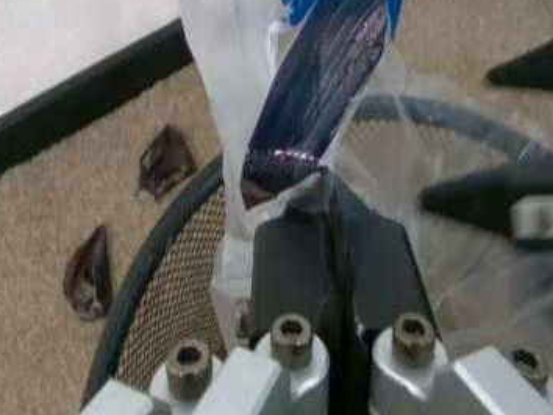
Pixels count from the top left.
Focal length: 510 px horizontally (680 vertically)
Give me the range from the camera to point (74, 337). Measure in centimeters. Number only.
45.3
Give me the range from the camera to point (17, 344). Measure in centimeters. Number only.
44.8
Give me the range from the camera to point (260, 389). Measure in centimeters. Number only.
7.7
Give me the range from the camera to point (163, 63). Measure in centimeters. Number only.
54.4
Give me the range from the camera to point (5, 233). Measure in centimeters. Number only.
48.6
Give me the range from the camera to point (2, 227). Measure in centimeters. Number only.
48.8
